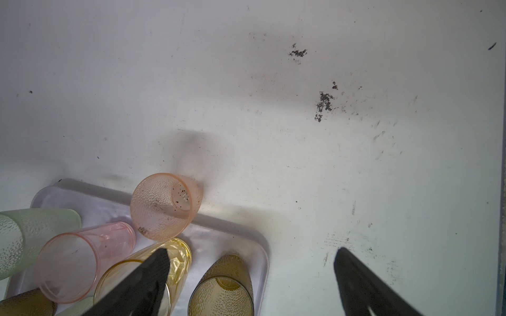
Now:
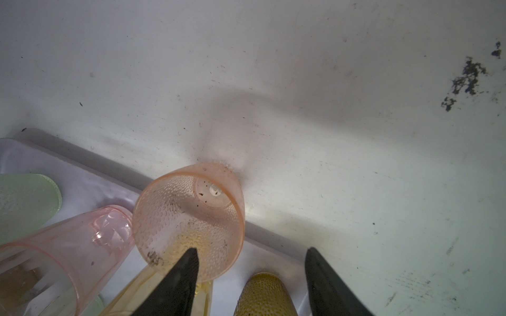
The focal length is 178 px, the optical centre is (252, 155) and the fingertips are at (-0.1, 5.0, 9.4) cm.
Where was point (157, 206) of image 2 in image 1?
[146, 203]
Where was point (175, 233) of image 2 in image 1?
[158, 223]
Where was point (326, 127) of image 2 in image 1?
[251, 144]
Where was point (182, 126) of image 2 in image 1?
[162, 159]
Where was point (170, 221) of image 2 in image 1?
[155, 215]
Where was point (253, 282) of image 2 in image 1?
[219, 260]
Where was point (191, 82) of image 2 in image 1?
[166, 132]
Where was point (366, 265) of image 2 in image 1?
[300, 234]
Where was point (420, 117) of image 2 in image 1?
[304, 128]
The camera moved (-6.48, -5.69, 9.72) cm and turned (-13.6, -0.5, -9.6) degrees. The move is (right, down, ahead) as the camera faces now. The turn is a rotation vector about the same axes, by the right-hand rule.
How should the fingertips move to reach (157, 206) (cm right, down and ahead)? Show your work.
Match in image 1: (146, 203)
Lens distortion: small
With the camera's turn undone = (146, 203) rotated by (13.6, 0.5, 9.6) degrees = (148, 142)
Parallax in y = 142 - 206 = -64 px
Pixels from centre = 142 - 155 = -13 px
Depth = (focal length × move down - pixels from centre × move ahead) / parallax = (178 × (-5.69) - (-13) × 9.72) / (-64) = (-1012.82 - (-126.36)) / (-64) = -886.46 / (-64) = 13.9 cm
Right of the camera ≈ -7.4 cm
Down from the camera ≈ 3.7 cm
From the fingertips = (right, down, depth) - fingertips = (-7.4, 3.7, 13.9) - (-0.1, 5.0, 9.4) = (-7.3, -1.3, 4.5) cm
Is that point where the fingertips would close? no
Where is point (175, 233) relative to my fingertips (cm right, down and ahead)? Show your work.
Match in image 1: (158, 223)
Lens distortion: small
With the camera's turn undone = (158, 223) rotated by (13.6, 0.5, 9.6) degrees = (158, 163)
Parallax in y = 163 - 233 = -70 px
Pixels from centre = 163 - 155 = 8 px
Depth = (focal length × move down - pixels from centre × move ahead) / parallax = (178 × (-5.69) - 8 × 9.72) / (-70) = (-1012.82 - 77.76) / (-70) = -1090.58 / (-70) = 15.6 cm
Right of the camera ≈ -6.8 cm
Down from the camera ≈ 6.5 cm
From the fingertips = (right, down, depth) - fingertips = (-6.8, 6.5, 15.6) - (-0.1, 5.0, 9.4) = (-6.7, 1.5, 6.2) cm
Is that point where the fingertips would close? no
